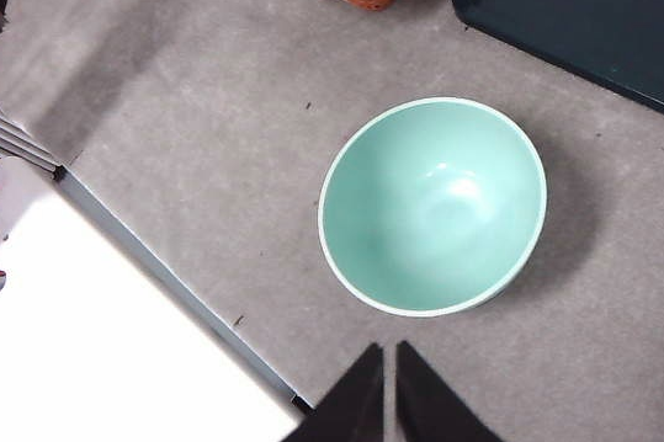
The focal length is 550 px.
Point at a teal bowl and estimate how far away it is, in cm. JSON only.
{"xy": [433, 206], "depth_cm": 33.9}
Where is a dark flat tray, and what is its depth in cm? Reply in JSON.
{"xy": [636, 20], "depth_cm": 33.2}
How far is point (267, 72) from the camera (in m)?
0.42
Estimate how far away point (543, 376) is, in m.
0.29
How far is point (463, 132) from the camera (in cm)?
31.8
